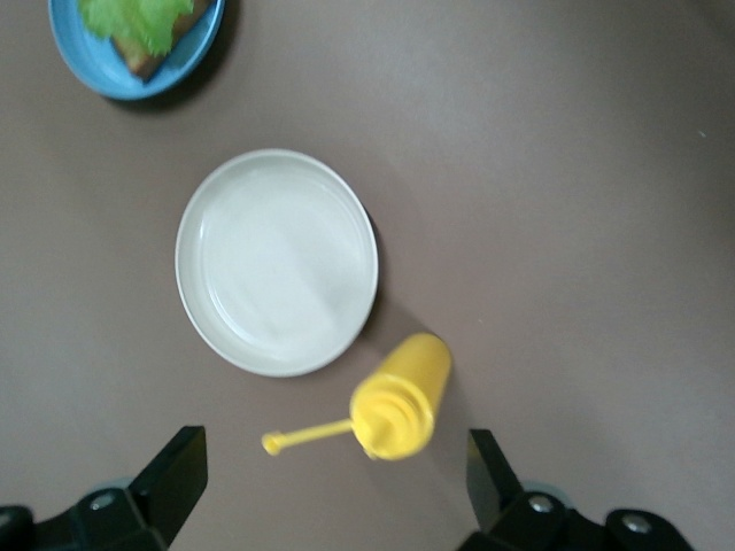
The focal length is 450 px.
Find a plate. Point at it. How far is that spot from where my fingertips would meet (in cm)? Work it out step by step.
Where the fingertips would meet: at (341, 439), depth ≈ 16.4 cm
Plate: at (277, 251), depth ≈ 41.2 cm
Forward = object depth − fingertip depth = 41.2 − 16.4 = 24.8 cm
Right of the fingertips ≈ -7.5 cm
Down from the fingertips ≈ -8.3 cm
Distance = √(forward² + right² + down²) = √(24.8² + (-7.5)² + (-8.3)²) = 27.2 cm
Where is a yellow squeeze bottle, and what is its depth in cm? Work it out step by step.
Location: (394, 404)
Opposite edges: (353, 393), (397, 459)
Span in the image = √((397 − 353)² + (459 − 393)²) = 79 px
Real span ≈ 4.4 cm
Depth = focal length × real span ÷ span in the image = 450 × 4.4 ÷ 79 = 25.1 cm
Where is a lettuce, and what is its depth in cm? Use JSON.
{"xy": [144, 22], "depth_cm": 40.1}
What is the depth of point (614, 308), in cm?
34.2
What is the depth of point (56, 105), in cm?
47.8
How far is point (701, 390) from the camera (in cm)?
32.9
